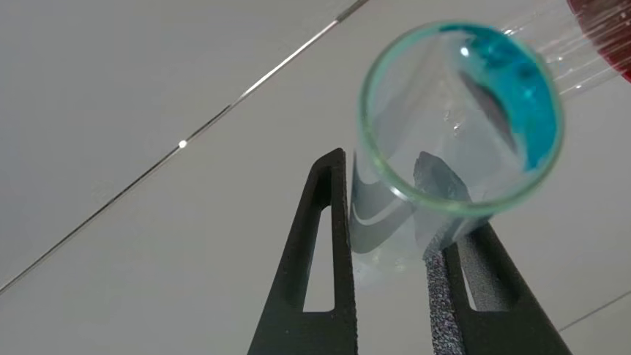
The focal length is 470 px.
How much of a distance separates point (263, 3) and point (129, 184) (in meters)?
0.203

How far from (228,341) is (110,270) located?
0.143 meters

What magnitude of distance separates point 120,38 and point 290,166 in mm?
174

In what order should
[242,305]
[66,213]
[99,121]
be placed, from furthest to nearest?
1. [242,305]
2. [66,213]
3. [99,121]

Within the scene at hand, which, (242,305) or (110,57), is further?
(242,305)

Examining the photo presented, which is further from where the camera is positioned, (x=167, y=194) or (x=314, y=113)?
(x=167, y=194)

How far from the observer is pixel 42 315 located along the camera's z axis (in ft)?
1.647

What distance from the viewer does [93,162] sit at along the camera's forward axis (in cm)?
43.3

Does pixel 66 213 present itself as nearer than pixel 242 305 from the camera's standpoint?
Yes

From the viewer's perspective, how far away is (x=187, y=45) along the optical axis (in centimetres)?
39.0

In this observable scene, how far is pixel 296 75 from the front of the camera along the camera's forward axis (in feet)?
1.307

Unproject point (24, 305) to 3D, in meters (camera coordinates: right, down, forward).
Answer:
(-0.296, 0.131, 0.496)

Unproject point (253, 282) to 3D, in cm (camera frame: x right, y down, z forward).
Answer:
(-6.2, 10.7, 48.6)

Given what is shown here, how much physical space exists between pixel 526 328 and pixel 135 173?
41.3 centimetres

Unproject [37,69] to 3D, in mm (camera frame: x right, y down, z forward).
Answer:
(-226, -88, 399)

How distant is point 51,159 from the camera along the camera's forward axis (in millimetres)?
432

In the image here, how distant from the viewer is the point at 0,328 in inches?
19.96

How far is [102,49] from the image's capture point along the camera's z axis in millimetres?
392

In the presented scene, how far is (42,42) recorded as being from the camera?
0.390 meters

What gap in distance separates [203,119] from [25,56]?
0.147m

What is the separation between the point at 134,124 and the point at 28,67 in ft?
0.298

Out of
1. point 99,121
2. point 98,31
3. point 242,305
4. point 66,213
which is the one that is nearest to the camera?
point 98,31

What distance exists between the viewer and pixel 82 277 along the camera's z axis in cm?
48.3
